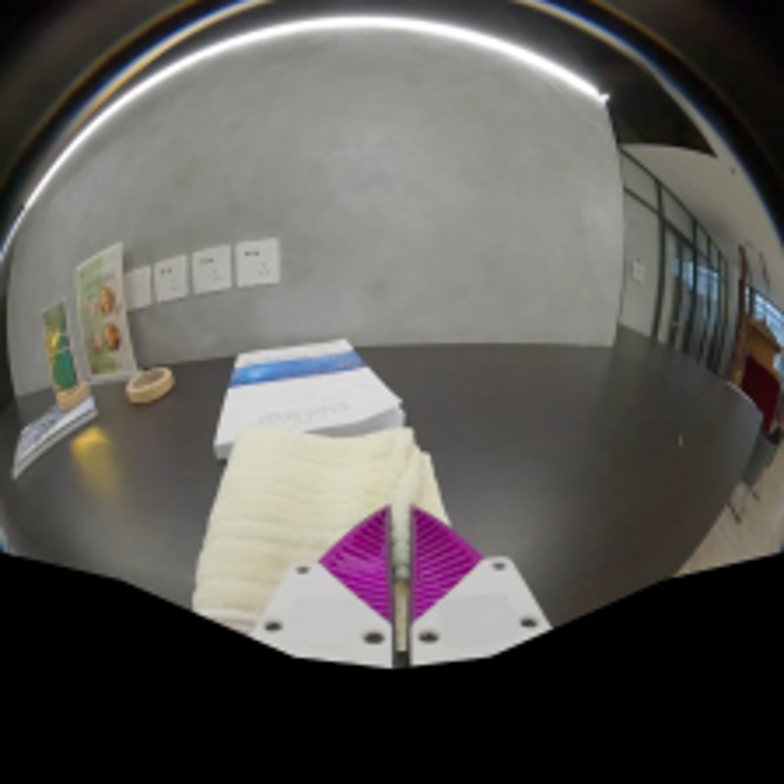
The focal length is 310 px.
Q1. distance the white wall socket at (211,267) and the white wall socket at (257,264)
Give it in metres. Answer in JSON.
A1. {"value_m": 0.10}

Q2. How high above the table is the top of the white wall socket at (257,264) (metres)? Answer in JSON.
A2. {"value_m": 0.23}

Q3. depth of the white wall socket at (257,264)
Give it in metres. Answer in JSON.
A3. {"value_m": 0.51}

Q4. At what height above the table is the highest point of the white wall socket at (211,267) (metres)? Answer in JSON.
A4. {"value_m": 0.23}

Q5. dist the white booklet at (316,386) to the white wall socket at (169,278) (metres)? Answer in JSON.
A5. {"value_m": 0.43}

